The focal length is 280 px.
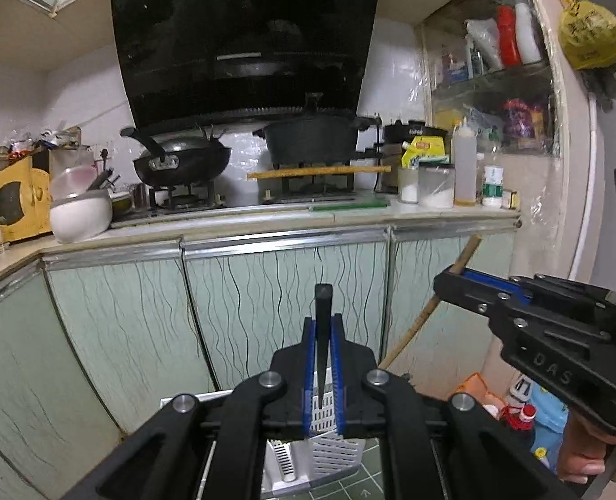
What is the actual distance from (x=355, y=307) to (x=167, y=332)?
46.0 centimetres

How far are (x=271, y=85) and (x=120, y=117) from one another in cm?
68.9

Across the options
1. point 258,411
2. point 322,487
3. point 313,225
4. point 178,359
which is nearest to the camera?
point 258,411

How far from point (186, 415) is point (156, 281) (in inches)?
22.65

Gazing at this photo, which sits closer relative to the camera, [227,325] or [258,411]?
[258,411]

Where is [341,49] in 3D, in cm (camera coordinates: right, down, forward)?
(10.6, -69.3, 76.2)

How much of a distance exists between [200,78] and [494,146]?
0.989 metres

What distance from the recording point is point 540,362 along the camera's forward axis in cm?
7.6

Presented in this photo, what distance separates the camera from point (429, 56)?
95.0 centimetres

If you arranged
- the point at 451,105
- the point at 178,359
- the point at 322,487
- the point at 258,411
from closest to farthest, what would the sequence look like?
the point at 258,411 → the point at 322,487 → the point at 178,359 → the point at 451,105

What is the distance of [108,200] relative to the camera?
22.21 inches

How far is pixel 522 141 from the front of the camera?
0.626 metres

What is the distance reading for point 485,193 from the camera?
2.201 ft

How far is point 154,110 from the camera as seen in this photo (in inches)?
33.23

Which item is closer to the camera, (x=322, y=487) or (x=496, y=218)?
(x=322, y=487)

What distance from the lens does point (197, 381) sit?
0.635 meters

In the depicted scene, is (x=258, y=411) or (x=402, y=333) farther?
(x=402, y=333)

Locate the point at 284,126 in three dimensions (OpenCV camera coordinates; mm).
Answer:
(-70, -355, 737)

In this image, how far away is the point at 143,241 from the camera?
517mm

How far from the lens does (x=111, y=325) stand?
555 millimetres

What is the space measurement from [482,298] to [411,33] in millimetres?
1383

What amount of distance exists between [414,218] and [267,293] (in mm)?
366

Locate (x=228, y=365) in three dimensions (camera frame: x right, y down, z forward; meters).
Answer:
(-0.203, 0.288, 0.632)
